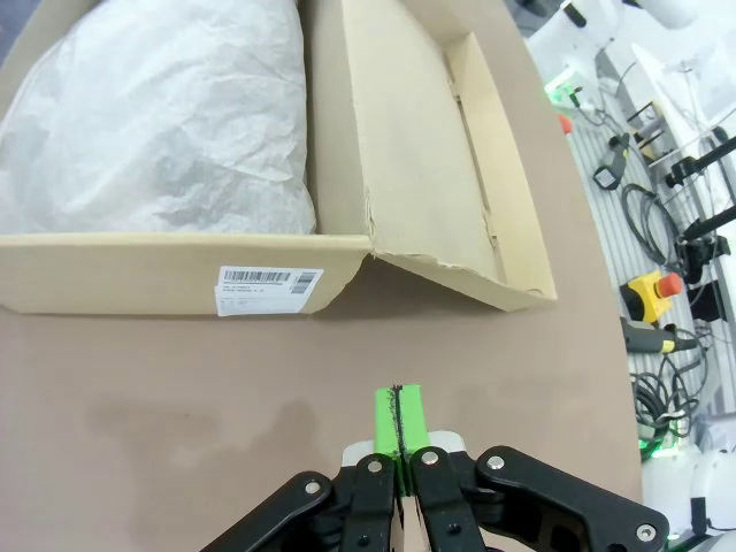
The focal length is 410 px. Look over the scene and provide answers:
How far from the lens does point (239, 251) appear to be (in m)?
0.164

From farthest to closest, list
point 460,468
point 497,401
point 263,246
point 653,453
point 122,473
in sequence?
point 653,453 → point 497,401 → point 122,473 → point 263,246 → point 460,468

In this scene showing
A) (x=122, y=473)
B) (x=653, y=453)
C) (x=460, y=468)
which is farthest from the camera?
(x=653, y=453)

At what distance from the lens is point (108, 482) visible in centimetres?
20.0

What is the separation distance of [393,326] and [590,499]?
0.234m

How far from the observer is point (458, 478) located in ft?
0.305

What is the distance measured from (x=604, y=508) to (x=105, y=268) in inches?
7.86

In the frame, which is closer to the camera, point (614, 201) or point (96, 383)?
point (96, 383)

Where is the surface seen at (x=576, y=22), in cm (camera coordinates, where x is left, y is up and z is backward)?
(-36.3, 50.0, -57.3)

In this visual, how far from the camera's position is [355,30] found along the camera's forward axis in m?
0.235

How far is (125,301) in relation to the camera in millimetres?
207

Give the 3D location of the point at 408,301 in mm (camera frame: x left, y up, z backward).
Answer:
(-25, -2, -316)

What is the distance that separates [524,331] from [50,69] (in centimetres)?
42.0

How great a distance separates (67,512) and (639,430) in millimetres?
651

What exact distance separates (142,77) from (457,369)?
299 millimetres

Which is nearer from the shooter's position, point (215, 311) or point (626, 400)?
point (215, 311)

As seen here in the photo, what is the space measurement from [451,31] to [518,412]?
0.425 meters

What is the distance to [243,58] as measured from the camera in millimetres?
232

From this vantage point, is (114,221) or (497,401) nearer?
(114,221)

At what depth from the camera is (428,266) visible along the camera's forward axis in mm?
197

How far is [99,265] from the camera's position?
0.155 metres

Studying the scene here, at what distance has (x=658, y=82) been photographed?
0.864 metres

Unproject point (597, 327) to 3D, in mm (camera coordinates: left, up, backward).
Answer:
(-234, -30, -398)
